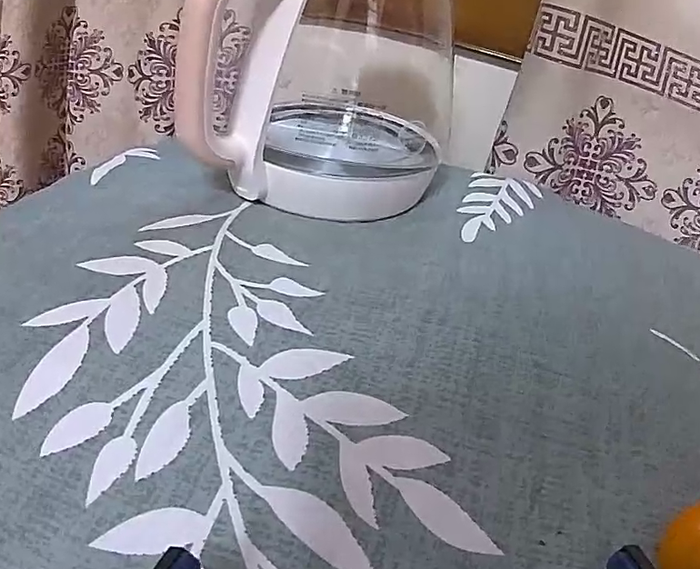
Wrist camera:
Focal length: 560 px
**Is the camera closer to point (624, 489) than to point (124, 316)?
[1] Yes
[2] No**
1

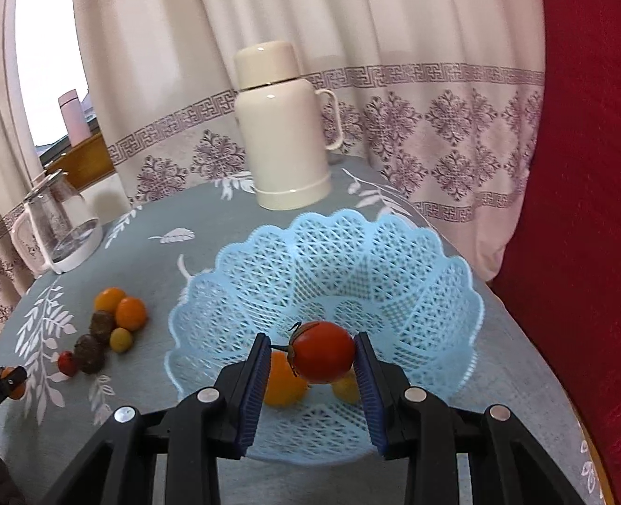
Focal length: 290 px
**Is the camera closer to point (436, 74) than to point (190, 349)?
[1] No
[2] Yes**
1

